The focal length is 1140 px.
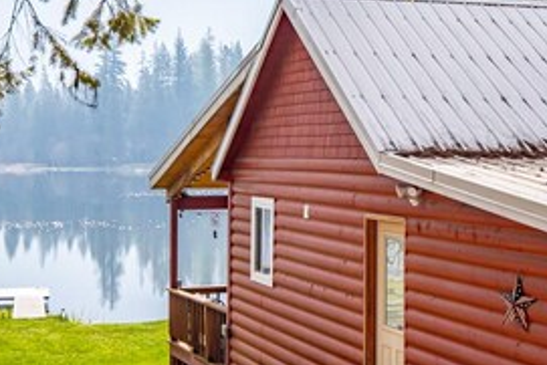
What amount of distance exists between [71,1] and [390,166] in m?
3.30

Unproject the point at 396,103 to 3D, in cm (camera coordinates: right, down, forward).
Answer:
(121, -77, 1113)

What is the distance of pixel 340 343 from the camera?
12929 millimetres

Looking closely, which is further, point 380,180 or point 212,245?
point 212,245

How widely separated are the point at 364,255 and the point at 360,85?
1.97 m

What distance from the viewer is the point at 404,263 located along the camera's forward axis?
11360 mm

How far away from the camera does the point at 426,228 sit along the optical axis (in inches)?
427

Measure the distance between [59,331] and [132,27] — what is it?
55.6ft

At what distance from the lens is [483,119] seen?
36.2 feet

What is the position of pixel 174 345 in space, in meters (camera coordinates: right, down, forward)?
(-1.54, 2.54, 18.11)

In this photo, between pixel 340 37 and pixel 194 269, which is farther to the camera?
pixel 194 269

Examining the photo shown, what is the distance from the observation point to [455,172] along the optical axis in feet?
31.0

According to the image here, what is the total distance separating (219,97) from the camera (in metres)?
15.3

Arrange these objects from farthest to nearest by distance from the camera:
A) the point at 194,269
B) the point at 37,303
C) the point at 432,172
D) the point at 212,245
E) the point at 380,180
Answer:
the point at 212,245, the point at 194,269, the point at 37,303, the point at 380,180, the point at 432,172

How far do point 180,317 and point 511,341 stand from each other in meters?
9.24

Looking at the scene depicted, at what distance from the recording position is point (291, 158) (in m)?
14.1

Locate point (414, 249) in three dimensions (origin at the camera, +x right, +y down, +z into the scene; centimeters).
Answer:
(138, 65, 1111)

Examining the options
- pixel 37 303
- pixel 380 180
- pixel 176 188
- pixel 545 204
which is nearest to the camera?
pixel 545 204

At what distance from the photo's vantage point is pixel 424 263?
35.8 ft

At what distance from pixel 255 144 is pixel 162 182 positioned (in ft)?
9.53

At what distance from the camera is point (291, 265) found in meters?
14.3

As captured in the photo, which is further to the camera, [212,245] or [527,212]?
[212,245]

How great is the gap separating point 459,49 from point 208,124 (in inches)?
198
